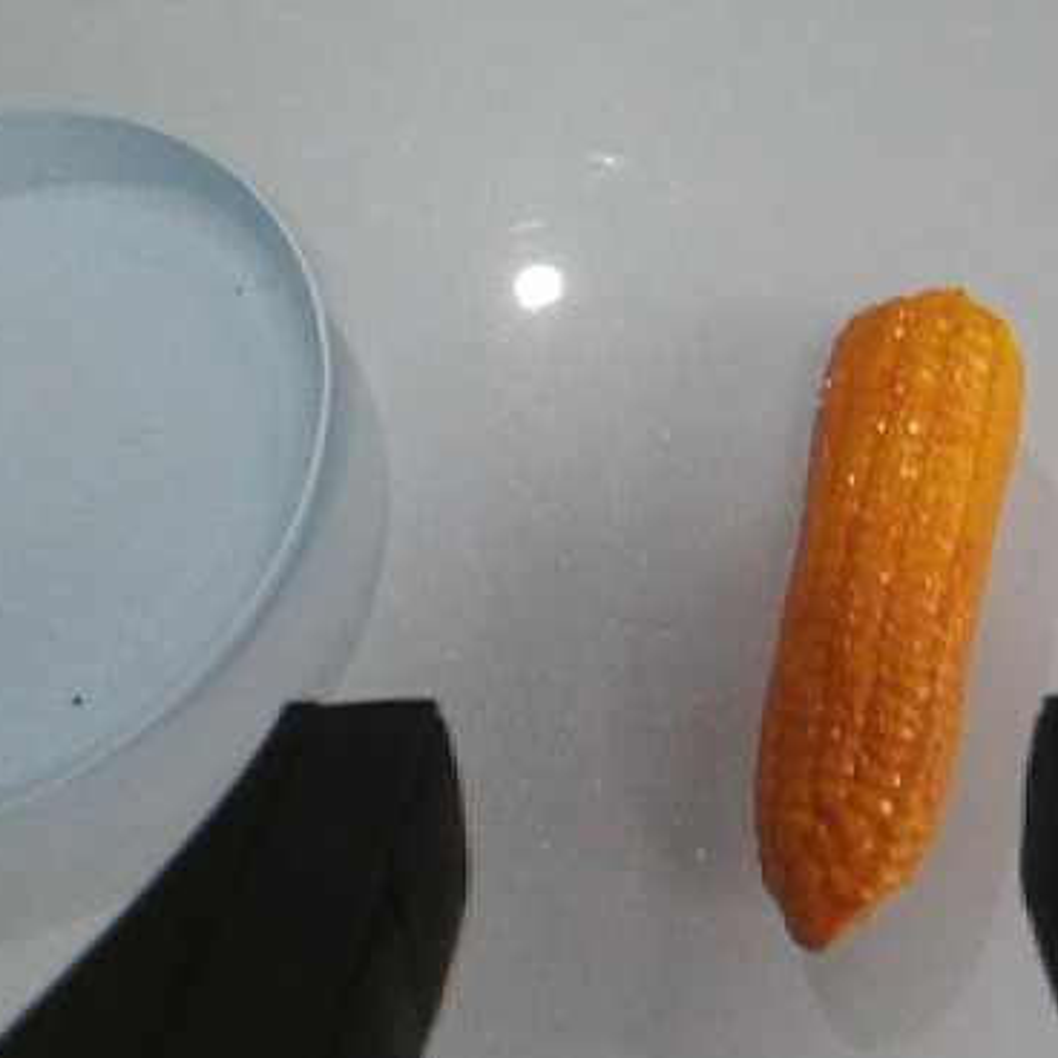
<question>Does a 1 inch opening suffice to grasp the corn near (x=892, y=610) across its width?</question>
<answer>no</answer>
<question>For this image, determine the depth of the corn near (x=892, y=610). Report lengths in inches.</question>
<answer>11.0</answer>
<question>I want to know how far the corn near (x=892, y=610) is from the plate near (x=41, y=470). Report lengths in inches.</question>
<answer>8.5</answer>
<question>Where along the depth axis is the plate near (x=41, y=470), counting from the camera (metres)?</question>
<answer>0.354</answer>
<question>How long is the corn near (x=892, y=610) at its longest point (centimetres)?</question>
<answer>13.7</answer>
